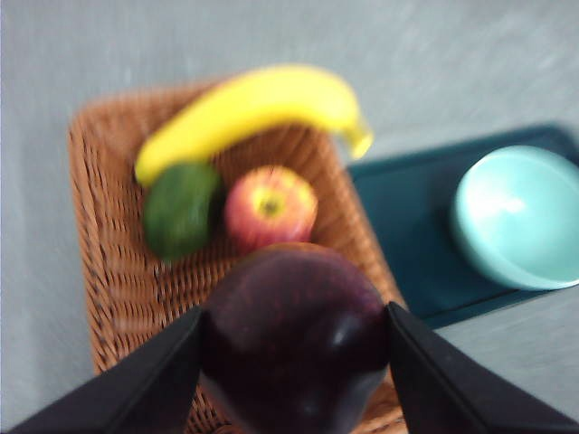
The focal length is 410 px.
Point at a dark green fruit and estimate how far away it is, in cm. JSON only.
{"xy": [181, 207], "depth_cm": 30.1}
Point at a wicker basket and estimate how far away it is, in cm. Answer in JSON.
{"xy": [104, 245], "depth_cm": 29.0}
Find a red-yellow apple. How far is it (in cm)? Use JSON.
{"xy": [270, 205], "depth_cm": 29.6}
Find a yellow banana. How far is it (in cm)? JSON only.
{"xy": [249, 108], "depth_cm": 32.1}
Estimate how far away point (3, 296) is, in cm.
32.4
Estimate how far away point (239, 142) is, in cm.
37.3
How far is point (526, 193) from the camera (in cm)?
38.4
